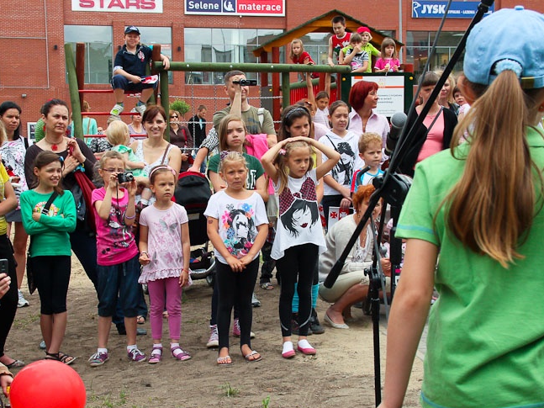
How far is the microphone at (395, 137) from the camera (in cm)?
293.6
